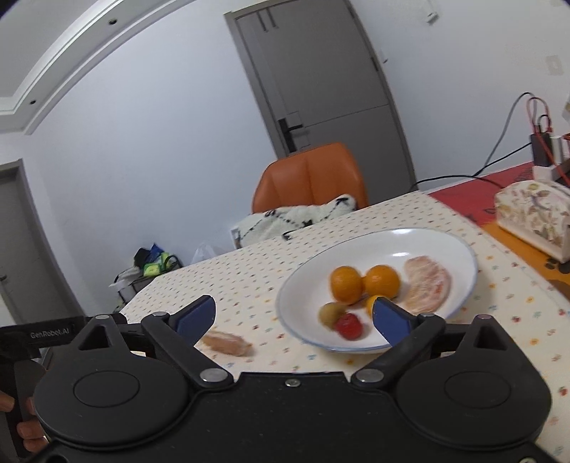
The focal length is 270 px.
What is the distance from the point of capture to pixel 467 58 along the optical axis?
26.01 inches

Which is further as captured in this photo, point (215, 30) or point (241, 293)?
point (215, 30)

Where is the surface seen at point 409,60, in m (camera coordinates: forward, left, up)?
(1.090, -0.624, 0.934)

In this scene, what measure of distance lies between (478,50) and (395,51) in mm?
737

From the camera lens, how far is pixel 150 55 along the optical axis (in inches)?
58.71

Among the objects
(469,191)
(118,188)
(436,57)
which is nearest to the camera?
(469,191)

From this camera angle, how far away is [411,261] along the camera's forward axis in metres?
0.280

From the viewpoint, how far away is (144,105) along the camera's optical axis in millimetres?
1630

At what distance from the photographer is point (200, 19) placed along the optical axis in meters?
1.402

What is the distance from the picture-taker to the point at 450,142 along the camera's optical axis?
109.2cm

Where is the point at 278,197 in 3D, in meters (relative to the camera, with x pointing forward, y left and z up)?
(1.081, 0.058, 0.154)

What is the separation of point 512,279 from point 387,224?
0.891 feet

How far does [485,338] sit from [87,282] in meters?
3.085

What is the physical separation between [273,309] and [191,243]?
1797 millimetres

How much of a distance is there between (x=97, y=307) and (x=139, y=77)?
7.656 ft

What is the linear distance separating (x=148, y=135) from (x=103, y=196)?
0.705m

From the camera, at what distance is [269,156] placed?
5.749ft

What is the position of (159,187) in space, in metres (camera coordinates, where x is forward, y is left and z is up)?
(1.834, 1.019, 0.362)

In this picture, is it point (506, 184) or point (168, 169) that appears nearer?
point (506, 184)

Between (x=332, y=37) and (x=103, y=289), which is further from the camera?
(x=103, y=289)

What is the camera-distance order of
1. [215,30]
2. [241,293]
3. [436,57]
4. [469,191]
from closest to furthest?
1. [241,293]
2. [469,191]
3. [436,57]
4. [215,30]

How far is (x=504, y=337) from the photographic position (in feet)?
0.204

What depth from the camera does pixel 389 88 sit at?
1.535 m
